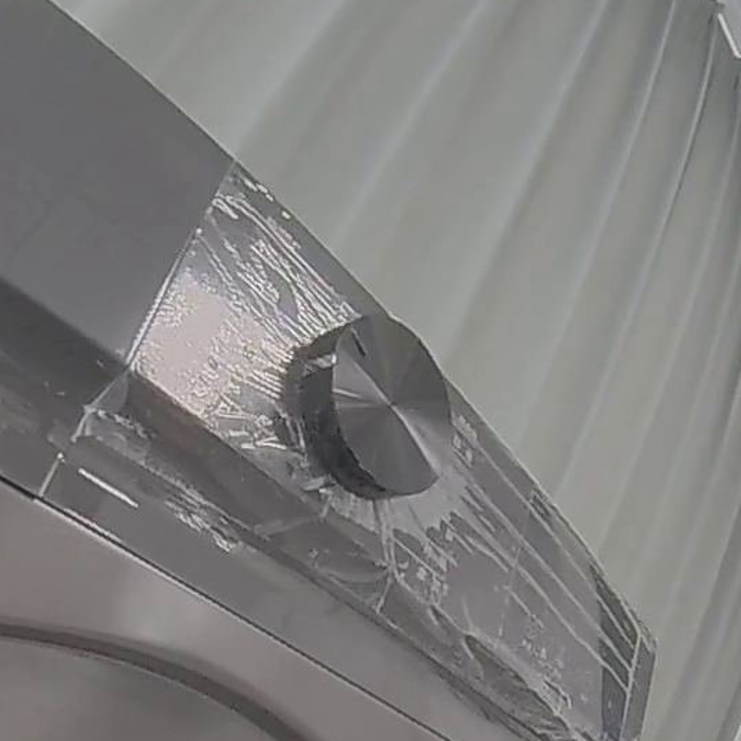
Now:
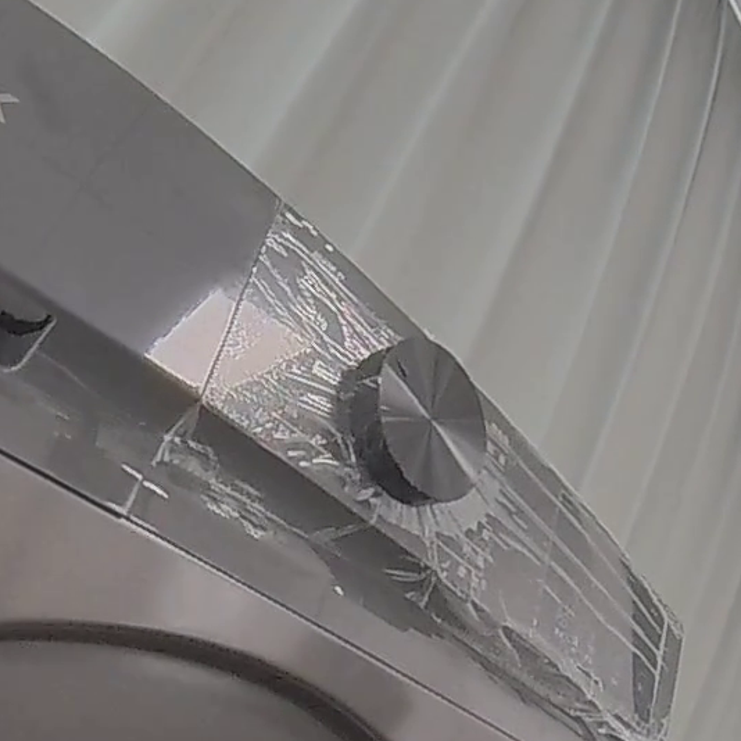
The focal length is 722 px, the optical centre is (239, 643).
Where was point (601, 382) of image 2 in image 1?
[577, 395]
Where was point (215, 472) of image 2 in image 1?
[145, 451]
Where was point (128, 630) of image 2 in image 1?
[41, 626]
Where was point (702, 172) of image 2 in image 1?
[686, 190]
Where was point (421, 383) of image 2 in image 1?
[380, 364]
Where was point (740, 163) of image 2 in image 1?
[723, 183]
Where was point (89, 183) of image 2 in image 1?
[13, 127]
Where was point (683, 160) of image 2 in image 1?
[667, 177]
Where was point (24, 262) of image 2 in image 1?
out of view
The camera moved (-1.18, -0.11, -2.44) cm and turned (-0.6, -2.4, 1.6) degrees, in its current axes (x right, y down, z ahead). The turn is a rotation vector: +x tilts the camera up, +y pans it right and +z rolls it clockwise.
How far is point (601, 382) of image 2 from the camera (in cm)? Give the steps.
Match in image 1: (577, 395)
Lens distortion: too large to triangulate
Depth ≈ 115.8 cm
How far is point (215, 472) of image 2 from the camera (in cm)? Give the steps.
Match in image 1: (145, 451)
Lens distortion: small
Corrected for the turn = (145, 451) rotated by (0.6, 2.4, -1.6) degrees = (170, 446)
Disparity in x = 170 - 215 = -45 px
Pixels from centre = 170 - 239 = -69 px
Depth = (focal length * move right - pixels from centre * move ahead) / disparity = (722 * (-1.18) - (-69) * (-2.44)) / (-45) = (-851.96 - 168.36) / (-45) = -1020.32 / (-45) = 22.7 cm
